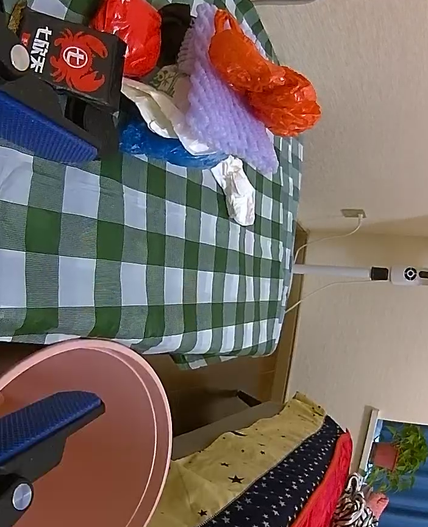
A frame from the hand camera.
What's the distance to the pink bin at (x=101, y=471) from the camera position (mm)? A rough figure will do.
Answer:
357
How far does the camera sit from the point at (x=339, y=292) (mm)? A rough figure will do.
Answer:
1543
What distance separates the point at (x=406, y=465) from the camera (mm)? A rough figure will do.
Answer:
1428
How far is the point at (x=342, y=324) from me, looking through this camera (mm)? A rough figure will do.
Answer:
1519
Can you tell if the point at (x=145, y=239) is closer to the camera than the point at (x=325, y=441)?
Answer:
yes
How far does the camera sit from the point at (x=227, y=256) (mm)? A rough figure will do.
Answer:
428
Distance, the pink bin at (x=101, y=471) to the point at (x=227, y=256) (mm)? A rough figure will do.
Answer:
286
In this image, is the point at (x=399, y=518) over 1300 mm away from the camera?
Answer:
yes
